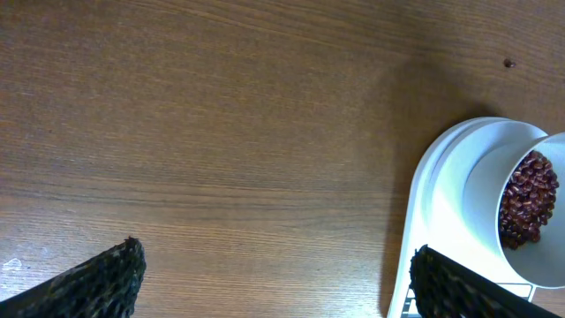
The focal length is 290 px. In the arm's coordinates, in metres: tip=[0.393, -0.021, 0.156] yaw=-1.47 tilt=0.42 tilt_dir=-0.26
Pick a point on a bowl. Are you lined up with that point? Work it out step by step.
Bowl: at (536, 261)
Spot straight below the gripper: (253, 184)
Gap right in the image: about 0.239 m
Gap up in the image: about -0.060 m
Image right, in the arm's axes = (cos(yaw), sin(yaw)) = (cos(-1.47), sin(-1.47)) = (0.101, -0.995)
Image up, in the arm's axes = (-sin(yaw), cos(yaw)) = (0.995, 0.101)
Move = gap right * image right + gap up * image up = 0.239 * (0.101, -0.995) + (-0.060) * (0.995, 0.101) = (-0.036, -0.244) m
New position = tip + move = (0.393, -0.021) + (-0.036, -0.244) = (0.357, -0.265) m
Distance to move = sqrt((-0.036)^2 + (-0.244)^2) = 0.247 m
Lined up (within 0.02 m)? 0.247 >= 0.02, so no
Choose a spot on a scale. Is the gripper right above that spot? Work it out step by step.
Scale: at (436, 229)
Spot straight below the gripper: (253, 184)
Gap right in the image: about 0.164 m
Gap up in the image: about -0.038 m
Image right, in the arm's axes = (cos(yaw), sin(yaw)) = (cos(-1.47), sin(-1.47)) = (0.101, -0.995)
Image up, in the arm's axes = (-sin(yaw), cos(yaw)) = (0.995, 0.101)
Move = gap right * image right + gap up * image up = 0.164 * (0.101, -0.995) + (-0.038) * (0.995, 0.101) = (-0.021, -0.167) m
New position = tip + move = (0.393, -0.021) + (-0.021, -0.167) = (0.372, -0.188) m
Distance to move = sqrt((-0.021)^2 + (-0.167)^2) = 0.168 m
Lined up (within 0.02 m)? 0.168 >= 0.02, so no
